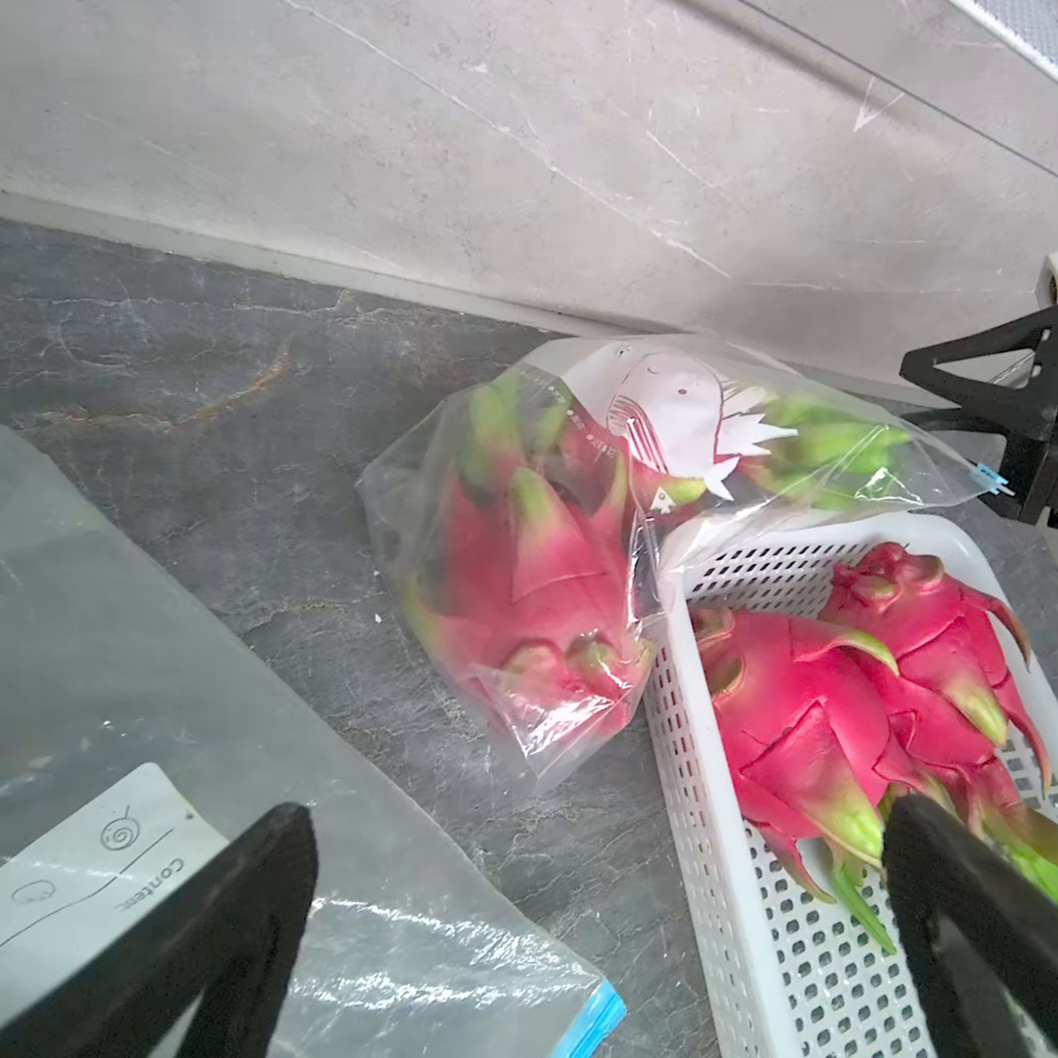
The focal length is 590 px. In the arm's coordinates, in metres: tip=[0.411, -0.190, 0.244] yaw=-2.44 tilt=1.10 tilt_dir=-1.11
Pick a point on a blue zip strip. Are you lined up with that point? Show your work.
Blue zip strip: pixel (594, 1023)
Going straight down, the gripper lands at: (391, 893)
Gap right in the picture: about 0.103 m
Gap up in the picture: about -0.047 m
Picture right, in the arm's axes = (cos(yaw), sin(yaw)) = (cos(-2.44), sin(-2.44)) = (-0.764, -0.645)
Picture up, in the arm's axes = (-sin(yaw), cos(yaw)) = (0.645, -0.764)
Move = gap right * picture right + gap up * picture up = 0.103 * (-0.764, -0.645) + (-0.047) * (0.645, -0.764) = (-0.109, -0.031) m
New position = tip + move = (0.411, -0.190) + (-0.109, -0.031) = (0.302, -0.221) m
Length of the move = sqrt((-0.109)^2 + (-0.031)^2) = 0.113 m
Lined up (within 0.02 m)? 0.113 >= 0.02, so no
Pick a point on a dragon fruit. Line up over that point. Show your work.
Dragon fruit: pixel (952, 707)
Going straight down, the gripper lands at: (391, 893)
Gap right in the picture: about 0.256 m
Gap up in the picture: about 0.077 m
Picture right, in the arm's axes = (cos(yaw), sin(yaw)) = (cos(-2.44), sin(-2.44)) = (-0.764, -0.645)
Picture up, in the arm's axes = (-sin(yaw), cos(yaw)) = (0.645, -0.764)
Move = gap right * picture right + gap up * picture up = 0.256 * (-0.764, -0.645) + 0.077 * (0.645, -0.764) = (-0.146, -0.224) m
New position = tip + move = (0.411, -0.190) + (-0.146, -0.224) = (0.265, -0.414) m
Length of the move = sqrt((-0.146)^2 + (-0.224)^2) = 0.267 m
Already lined up (within 0.02 m)? 0.267 >= 0.02, so no
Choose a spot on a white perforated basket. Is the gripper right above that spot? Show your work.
White perforated basket: pixel (811, 994)
Going straight down, the gripper lands at: (391, 893)
Gap right in the picture: about 0.233 m
Gap up in the picture: about -0.042 m
Picture right, in the arm's axes = (cos(yaw), sin(yaw)) = (cos(-2.44), sin(-2.44)) = (-0.764, -0.645)
Picture up, in the arm's axes = (-sin(yaw), cos(yaw)) = (0.645, -0.764)
Move = gap right * picture right + gap up * picture up = 0.233 * (-0.764, -0.645) + (-0.042) * (0.645, -0.764) = (-0.205, -0.118) m
New position = tip + move = (0.411, -0.190) + (-0.205, -0.118) = (0.206, -0.308) m
Length of the move = sqrt((-0.205)^2 + (-0.118)^2) = 0.237 m
Lined up (within 0.02 m)? 0.237 >= 0.02, so no
